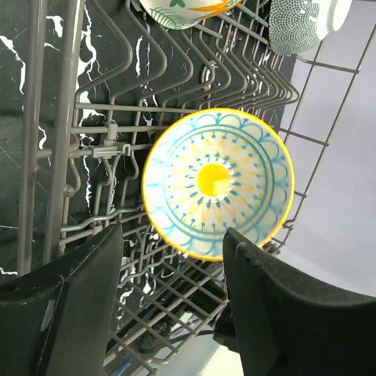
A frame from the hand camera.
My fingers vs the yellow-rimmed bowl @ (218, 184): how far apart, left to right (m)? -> About 0.040 m right, I think.
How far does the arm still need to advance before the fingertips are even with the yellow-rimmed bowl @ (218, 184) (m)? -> It's 0.102 m.
